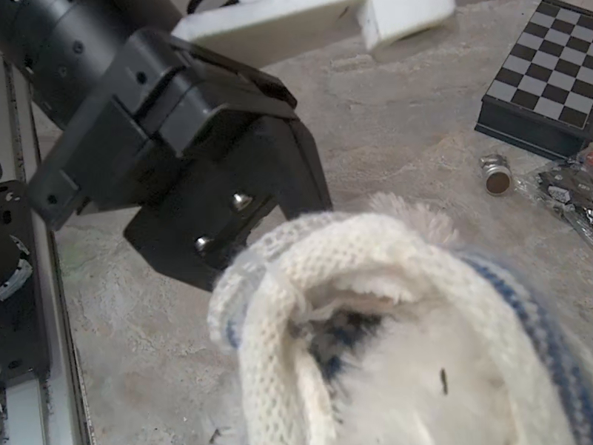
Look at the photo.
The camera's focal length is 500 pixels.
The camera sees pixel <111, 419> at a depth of 0.385 metres.
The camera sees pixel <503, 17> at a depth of 0.708 metres.
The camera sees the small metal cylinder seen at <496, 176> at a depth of 0.483 metres.
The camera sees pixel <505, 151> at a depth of 0.537 metres.
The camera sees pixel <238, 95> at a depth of 0.162 metres.
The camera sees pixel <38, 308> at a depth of 0.441 metres.
